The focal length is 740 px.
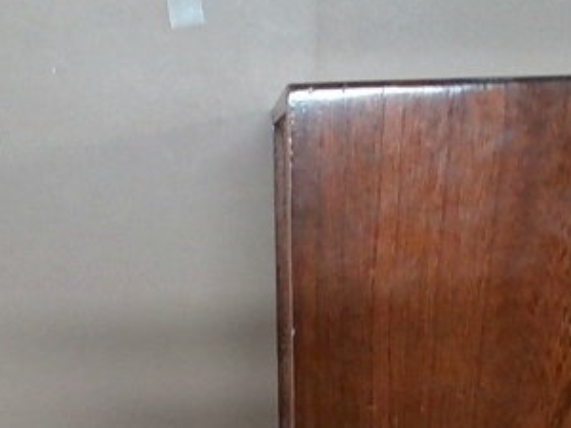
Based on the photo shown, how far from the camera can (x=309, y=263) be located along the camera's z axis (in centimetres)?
34.1

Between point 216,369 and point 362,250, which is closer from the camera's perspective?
point 362,250

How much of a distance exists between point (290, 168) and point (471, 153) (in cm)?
8.1

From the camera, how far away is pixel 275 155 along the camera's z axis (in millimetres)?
542

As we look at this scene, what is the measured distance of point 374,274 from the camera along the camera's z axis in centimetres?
34.3

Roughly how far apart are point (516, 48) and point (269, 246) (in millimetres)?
223

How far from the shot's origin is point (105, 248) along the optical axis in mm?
542

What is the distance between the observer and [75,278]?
1.777ft

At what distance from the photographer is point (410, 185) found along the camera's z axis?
1.119 feet

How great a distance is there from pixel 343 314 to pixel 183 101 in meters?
0.25

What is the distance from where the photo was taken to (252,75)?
1.770 feet

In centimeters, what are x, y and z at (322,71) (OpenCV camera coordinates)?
(2.5, -10.1, 54.3)

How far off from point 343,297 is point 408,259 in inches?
1.34

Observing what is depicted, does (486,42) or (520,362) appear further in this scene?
(486,42)

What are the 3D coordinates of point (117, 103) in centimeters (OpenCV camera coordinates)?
(-12.2, -7.9, 53.5)

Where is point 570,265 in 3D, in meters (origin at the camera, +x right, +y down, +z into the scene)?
(0.129, 0.024, 0.349)

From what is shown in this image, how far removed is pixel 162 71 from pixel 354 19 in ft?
0.46

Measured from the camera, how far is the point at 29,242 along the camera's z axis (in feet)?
1.76

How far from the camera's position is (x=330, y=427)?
0.35 meters

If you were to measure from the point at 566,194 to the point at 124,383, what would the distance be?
350mm
